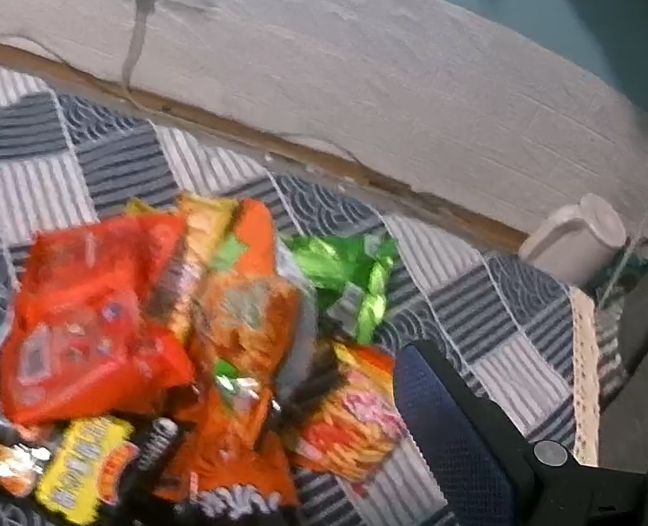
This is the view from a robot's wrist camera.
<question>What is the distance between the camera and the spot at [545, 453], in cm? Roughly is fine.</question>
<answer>Close to 8 centimeters.</answer>
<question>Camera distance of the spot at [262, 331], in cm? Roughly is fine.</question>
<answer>Roughly 21 centimeters from the viewpoint.</answer>
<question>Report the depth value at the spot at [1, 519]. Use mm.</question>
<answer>It's 211 millimeters away.</answer>
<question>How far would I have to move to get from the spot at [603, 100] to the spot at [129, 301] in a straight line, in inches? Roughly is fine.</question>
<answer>About 34 inches.</answer>
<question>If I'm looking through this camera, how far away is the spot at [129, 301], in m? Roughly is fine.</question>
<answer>Looks like 0.24 meters.</answer>
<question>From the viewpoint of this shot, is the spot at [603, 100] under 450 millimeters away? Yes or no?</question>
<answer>no</answer>
